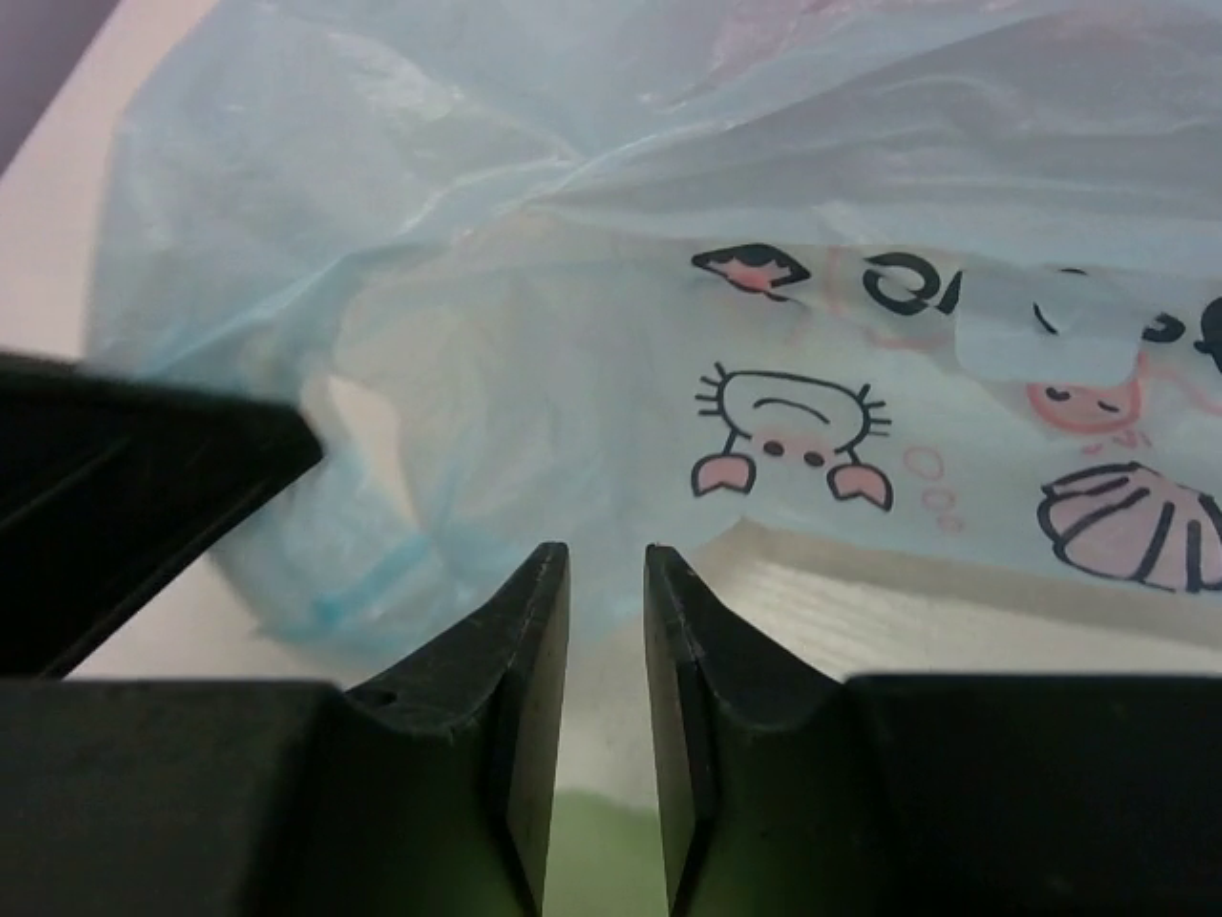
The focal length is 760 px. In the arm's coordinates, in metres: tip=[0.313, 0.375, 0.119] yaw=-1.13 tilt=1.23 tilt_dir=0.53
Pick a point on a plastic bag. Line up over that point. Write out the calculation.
Plastic bag: pixel (711, 295)
Spot straight below the gripper: (693, 634)
Offset right in the picture: about 0.021 m
Offset up in the picture: about 0.075 m
Picture right, in the arm's axes = (cos(yaw), sin(yaw)) = (cos(-1.13), sin(-1.13)) = (0.427, -0.904)
Picture up, in the arm's axes = (-sin(yaw), cos(yaw)) = (0.904, 0.427)
Move = offset right * picture right + offset up * picture up = 0.021 * (0.427, -0.904) + 0.075 * (0.904, 0.427) = (0.077, 0.013) m
Target = tip + move = (0.313, 0.375) + (0.077, 0.013) = (0.390, 0.388) m
Length of the move = sqrt(0.077^2 + 0.013^2) = 0.078 m
Lined up before the move (within 0.02 m)? 0.078 >= 0.02, so no
